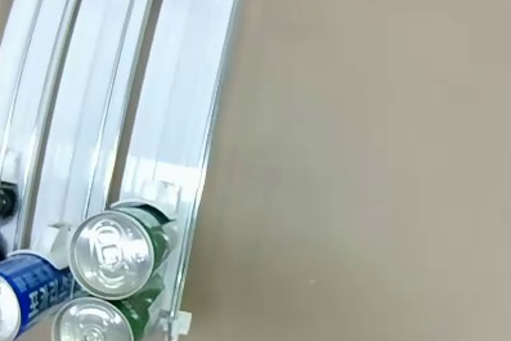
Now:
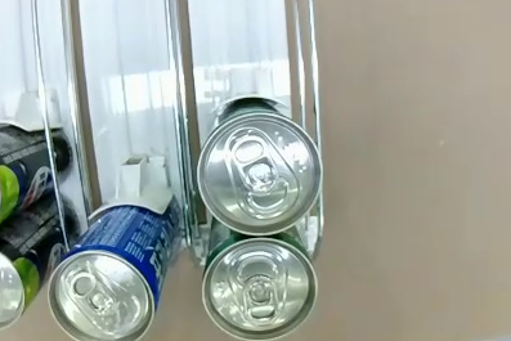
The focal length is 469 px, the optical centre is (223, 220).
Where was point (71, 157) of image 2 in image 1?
[15, 208]
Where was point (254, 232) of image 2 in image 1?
[96, 293]
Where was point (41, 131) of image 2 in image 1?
out of view
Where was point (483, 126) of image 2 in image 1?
[356, 276]
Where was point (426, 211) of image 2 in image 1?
[287, 335]
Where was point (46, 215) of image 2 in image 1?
out of view
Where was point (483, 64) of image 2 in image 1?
[368, 223]
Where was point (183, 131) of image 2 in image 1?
hidden
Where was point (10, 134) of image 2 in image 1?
out of view
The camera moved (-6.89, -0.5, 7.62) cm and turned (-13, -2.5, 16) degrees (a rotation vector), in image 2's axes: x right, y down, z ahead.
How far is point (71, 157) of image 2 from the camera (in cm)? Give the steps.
Same point in image 1: (15, 208)
Lens distortion: too large to triangulate
Depth ≈ 31.7 cm
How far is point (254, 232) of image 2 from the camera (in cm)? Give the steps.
Same point in image 1: (96, 293)
Lens distortion: small
With the camera's turn undone = (96, 293) rotated by (13, 2.5, -16) degrees = (129, 216)
Disparity in x = 129 - 254 = -125 px
Pixels from centre = 129 - 223 = -94 px
Depth = (focal length · move right - pixels from centre · move ahead) / disparity = (469 · (-6.89) - (-94) · 7.62) / (-125) = (-3231.41 - (-716.28)) / (-125) = -2515.13 / (-125) = 20.1 cm
